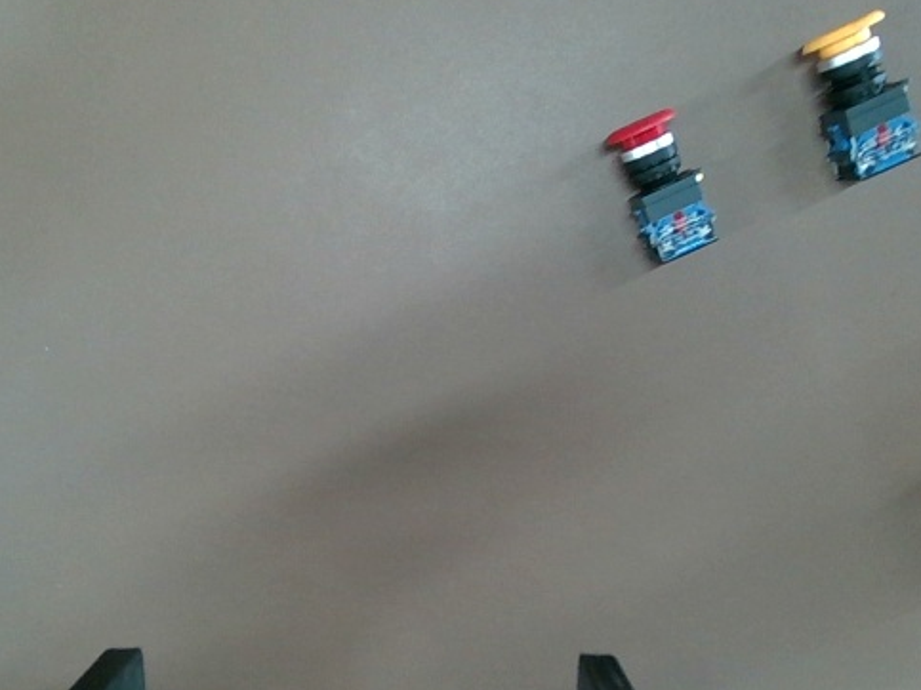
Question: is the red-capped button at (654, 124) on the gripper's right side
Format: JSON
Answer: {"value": true}

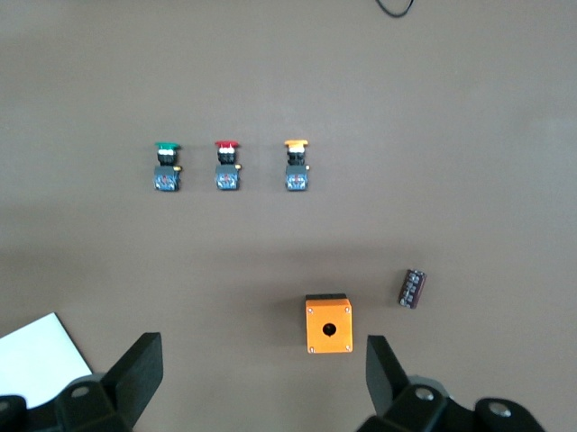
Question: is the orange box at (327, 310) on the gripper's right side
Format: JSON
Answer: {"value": true}

